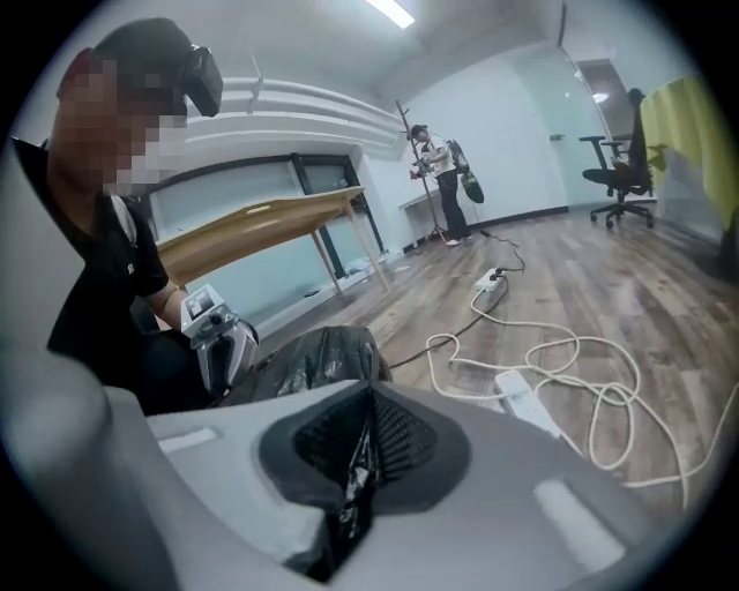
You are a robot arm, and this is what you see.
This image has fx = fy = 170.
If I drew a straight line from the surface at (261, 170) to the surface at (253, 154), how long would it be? 22 centimeters.
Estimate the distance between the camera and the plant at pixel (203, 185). No plant in this image.
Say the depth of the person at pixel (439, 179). 183 centimeters.
